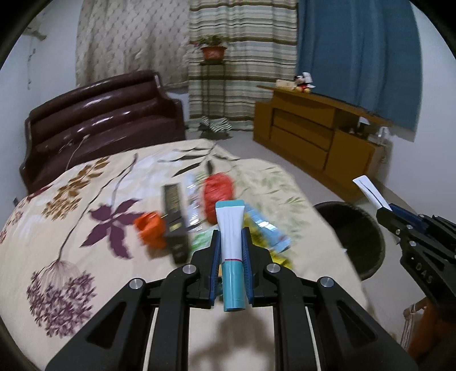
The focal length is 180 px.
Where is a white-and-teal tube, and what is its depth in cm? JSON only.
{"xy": [230, 211], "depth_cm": 13.5}
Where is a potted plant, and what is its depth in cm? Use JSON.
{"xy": [213, 49], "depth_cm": 137.7}
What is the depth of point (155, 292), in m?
0.064
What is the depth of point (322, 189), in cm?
129.0
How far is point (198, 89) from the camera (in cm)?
198.8
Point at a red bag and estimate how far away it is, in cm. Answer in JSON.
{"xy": [219, 184], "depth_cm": 24.2}
